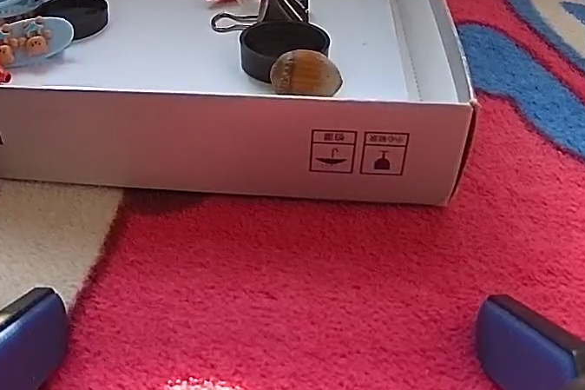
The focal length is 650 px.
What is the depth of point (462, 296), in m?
0.156
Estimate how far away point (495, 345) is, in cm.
13.2
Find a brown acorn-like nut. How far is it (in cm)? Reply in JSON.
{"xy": [301, 71], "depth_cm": 21.0}
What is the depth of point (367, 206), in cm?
18.2
